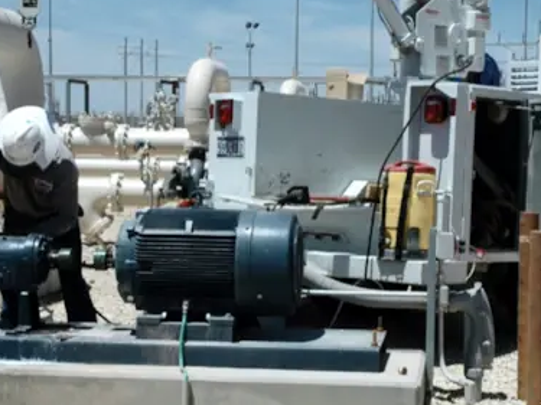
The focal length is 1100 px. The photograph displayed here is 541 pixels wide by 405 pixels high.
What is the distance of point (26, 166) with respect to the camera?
722 cm

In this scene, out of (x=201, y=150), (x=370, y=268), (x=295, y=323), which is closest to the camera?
(x=370, y=268)

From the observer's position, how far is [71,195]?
746 cm

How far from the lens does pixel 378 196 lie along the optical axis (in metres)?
7.54

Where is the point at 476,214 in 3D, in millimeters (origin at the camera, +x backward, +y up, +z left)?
(-8375, -87, -1567)

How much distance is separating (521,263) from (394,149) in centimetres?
151

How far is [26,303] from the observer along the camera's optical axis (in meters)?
6.65

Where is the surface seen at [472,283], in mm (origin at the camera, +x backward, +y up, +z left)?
(-8187, -597, -1496)

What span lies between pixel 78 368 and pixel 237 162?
7.57ft

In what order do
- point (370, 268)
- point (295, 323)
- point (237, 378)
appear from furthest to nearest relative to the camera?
point (295, 323) → point (370, 268) → point (237, 378)

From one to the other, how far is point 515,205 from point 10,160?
373 centimetres

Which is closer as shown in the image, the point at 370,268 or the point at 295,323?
the point at 370,268

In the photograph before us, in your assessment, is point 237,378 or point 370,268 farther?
point 370,268

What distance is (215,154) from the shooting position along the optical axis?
26.9 ft

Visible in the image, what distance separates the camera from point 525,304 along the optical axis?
21.8 ft

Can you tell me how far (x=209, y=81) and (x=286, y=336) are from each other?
1029cm

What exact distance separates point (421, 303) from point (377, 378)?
45.0 inches

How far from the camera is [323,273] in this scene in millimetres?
7578

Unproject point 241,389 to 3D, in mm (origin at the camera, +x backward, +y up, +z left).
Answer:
(-6039, -1014, 155)

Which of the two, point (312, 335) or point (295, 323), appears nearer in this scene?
point (312, 335)

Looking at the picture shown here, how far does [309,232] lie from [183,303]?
1661mm

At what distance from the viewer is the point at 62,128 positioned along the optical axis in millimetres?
15222

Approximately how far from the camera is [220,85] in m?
16.7
